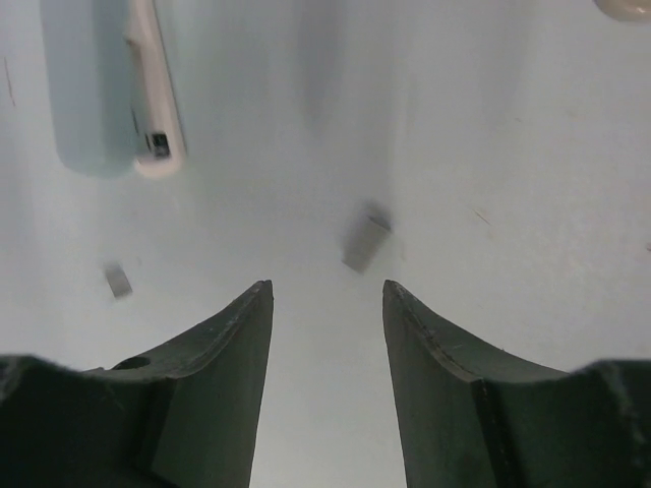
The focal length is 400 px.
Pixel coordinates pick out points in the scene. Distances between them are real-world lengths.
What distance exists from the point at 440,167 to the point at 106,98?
150mm

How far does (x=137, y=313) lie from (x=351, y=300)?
136 mm

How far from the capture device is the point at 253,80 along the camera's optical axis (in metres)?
0.193

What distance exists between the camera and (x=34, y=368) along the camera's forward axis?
3.6cm

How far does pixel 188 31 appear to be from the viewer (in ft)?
0.641

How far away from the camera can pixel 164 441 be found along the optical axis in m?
0.058

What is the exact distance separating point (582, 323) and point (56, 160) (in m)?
0.296

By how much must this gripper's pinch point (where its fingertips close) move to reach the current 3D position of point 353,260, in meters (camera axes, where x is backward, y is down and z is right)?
(-0.052, -0.010, 0.013)

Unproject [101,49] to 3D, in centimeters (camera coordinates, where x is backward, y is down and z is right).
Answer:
(-16.7, -8.4, -9.7)

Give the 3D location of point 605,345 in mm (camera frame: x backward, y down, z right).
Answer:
(-180, 45, 126)

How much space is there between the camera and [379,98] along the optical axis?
0.592 feet

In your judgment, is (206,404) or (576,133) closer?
(206,404)

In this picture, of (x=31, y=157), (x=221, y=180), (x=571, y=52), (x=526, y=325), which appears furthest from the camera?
(x=31, y=157)

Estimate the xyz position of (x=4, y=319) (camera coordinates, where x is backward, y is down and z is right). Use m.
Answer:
(-0.274, 0.051, -0.227)

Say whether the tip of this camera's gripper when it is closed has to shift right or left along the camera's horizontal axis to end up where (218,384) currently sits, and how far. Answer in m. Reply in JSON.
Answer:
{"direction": "left", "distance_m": 0.021}

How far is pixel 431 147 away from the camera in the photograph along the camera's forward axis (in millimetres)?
180

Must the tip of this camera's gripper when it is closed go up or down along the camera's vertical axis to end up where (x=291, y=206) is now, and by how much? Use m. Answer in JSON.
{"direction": "up", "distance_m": 0.037}

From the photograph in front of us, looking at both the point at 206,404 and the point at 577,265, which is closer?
the point at 206,404

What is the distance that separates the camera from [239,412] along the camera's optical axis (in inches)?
3.83

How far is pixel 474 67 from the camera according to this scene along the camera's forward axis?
0.168m

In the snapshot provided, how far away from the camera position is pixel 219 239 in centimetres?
21.9

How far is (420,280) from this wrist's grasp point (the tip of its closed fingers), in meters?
0.065

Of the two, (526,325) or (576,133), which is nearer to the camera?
(576,133)

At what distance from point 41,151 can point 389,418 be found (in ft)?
0.837

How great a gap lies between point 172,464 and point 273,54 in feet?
0.582

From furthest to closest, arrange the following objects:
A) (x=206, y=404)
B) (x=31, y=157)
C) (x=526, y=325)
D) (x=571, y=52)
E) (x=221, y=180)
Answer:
(x=31, y=157)
(x=221, y=180)
(x=526, y=325)
(x=571, y=52)
(x=206, y=404)

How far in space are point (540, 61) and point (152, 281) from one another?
0.228 m
